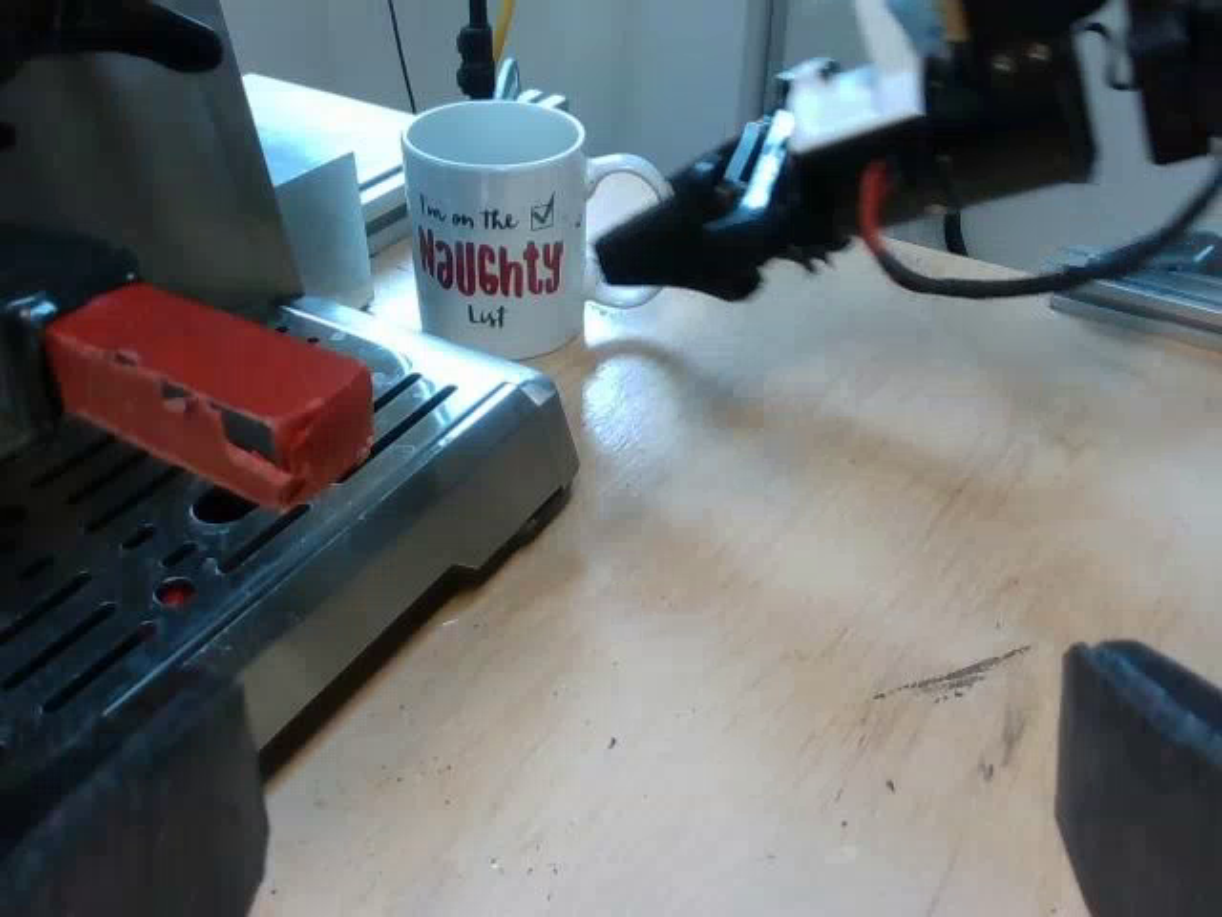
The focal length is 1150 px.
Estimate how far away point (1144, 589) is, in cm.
42.6
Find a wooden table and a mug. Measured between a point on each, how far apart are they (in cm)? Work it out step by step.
Wooden table: pixel (821, 574), depth ≈ 42.8 cm
Mug: pixel (493, 230), depth ≈ 49.8 cm
Gap across the image ≈ 19.3 cm
Depth gap = 49.8 − 42.8 = 7.0 cm
Straight-line distance = √(gap across the image² + depth gap²) = √(19.3² + 7.0²) = 20.5 cm
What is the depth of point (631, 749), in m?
0.359
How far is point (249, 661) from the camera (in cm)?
32.0
